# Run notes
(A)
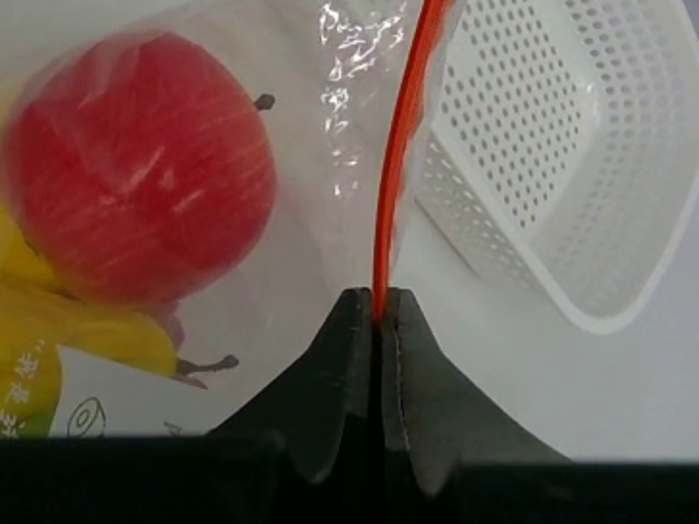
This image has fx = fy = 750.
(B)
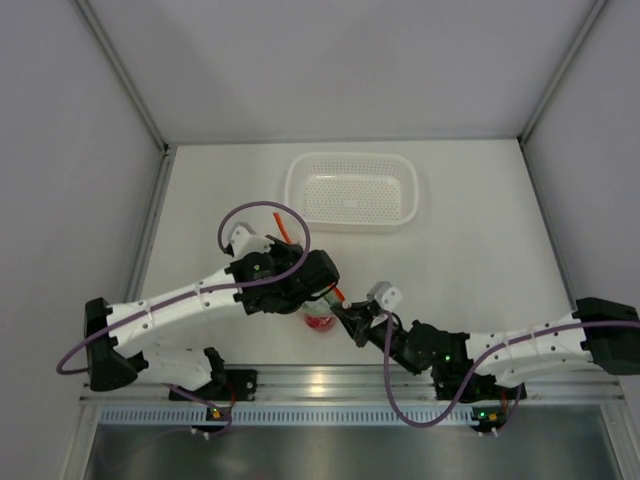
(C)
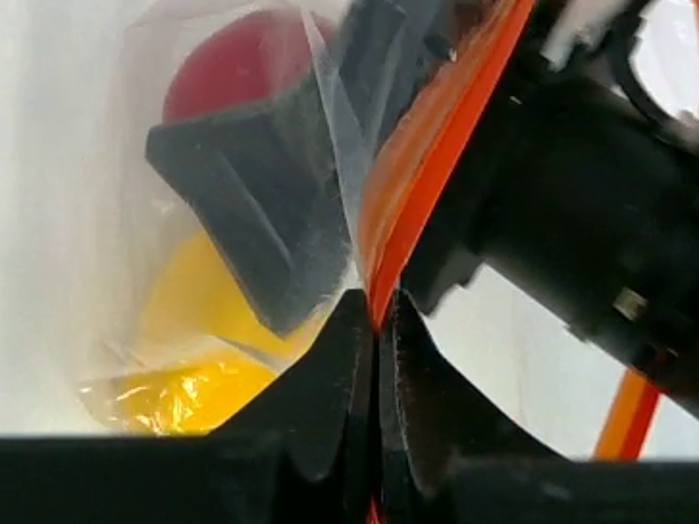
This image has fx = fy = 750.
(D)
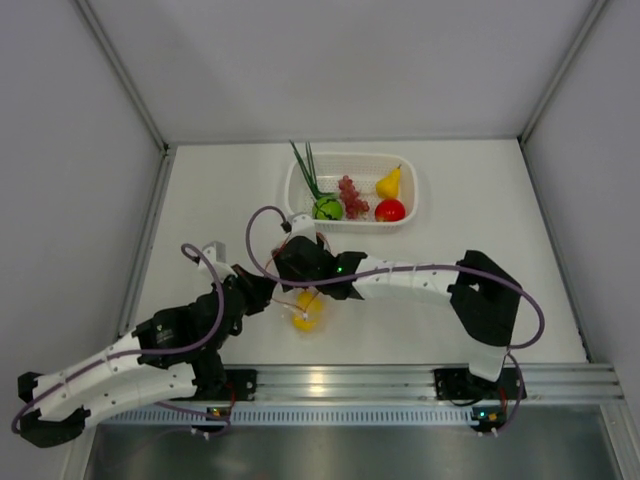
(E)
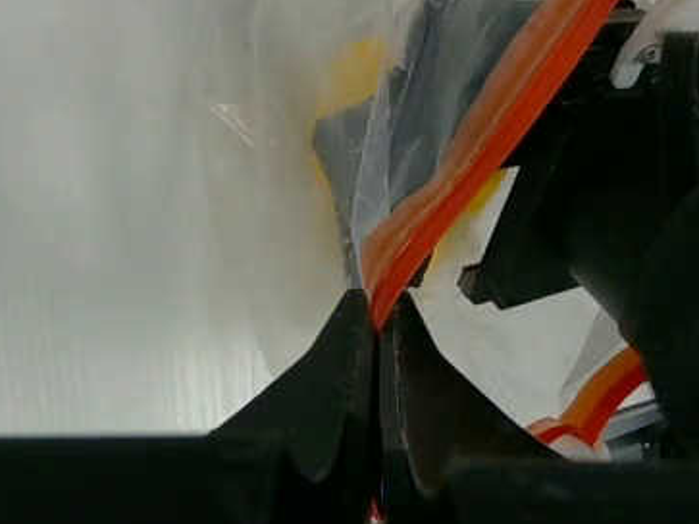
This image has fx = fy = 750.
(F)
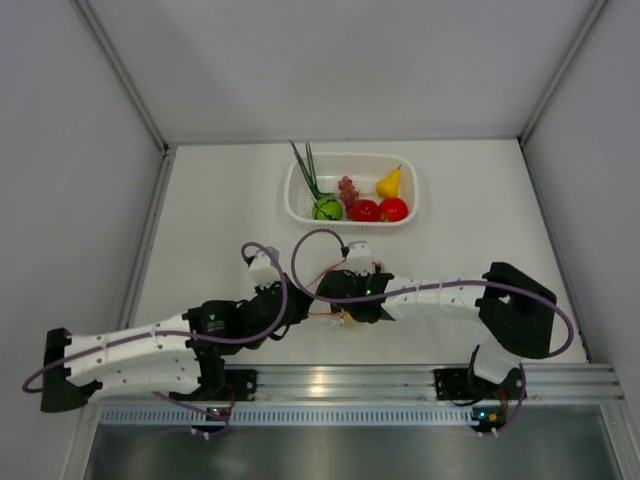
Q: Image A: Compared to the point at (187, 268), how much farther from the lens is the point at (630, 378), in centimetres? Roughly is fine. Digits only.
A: 39
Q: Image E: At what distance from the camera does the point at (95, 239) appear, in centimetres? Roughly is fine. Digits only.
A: 27
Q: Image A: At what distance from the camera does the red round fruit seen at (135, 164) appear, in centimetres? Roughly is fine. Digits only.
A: 22
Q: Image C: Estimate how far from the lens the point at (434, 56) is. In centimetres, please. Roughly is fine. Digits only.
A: 14
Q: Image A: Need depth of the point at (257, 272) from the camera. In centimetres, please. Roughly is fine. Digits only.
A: 39
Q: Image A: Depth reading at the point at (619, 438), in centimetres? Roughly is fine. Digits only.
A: 62
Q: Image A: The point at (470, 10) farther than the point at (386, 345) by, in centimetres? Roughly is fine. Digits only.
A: 37
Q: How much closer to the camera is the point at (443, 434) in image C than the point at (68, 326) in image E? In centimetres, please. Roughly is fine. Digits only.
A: 19
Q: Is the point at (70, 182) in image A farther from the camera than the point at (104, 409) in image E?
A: No.
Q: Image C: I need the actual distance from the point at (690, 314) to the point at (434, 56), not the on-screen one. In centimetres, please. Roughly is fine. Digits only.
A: 8
